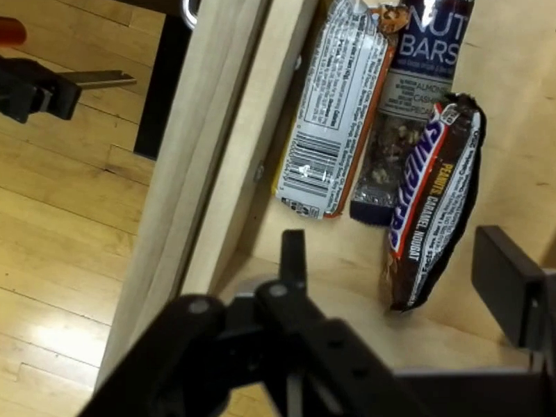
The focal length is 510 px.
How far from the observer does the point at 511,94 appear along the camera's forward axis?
0.28m

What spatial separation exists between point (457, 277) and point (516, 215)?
51mm

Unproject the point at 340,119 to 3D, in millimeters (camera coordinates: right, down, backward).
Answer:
(33, -47, -265)

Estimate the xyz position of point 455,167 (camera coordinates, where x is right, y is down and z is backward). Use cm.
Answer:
(9.1, -2.1, -25.6)

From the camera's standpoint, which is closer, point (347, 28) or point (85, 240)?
point (347, 28)

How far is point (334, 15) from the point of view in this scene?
10.16 inches

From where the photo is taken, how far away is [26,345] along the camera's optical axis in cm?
121.4

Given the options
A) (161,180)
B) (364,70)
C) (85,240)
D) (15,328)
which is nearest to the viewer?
(161,180)

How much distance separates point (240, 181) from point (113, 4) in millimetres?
900

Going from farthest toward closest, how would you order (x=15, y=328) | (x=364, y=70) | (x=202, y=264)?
(x=15, y=328) > (x=364, y=70) > (x=202, y=264)

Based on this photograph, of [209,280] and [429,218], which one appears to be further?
[429,218]

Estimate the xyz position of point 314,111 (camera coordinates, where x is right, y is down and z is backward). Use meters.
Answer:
(0.019, -0.051, -0.265)

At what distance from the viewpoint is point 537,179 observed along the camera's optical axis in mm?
287

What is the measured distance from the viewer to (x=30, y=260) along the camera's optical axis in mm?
1149

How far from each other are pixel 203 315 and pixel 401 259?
190 millimetres

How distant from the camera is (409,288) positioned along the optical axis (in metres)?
0.29

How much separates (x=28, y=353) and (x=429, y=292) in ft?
3.88

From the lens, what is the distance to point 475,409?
0.09 m

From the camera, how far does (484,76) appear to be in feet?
0.90

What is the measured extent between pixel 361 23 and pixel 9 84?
0.619 feet

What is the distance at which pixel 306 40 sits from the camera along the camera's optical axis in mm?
261

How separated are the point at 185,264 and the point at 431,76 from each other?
155mm
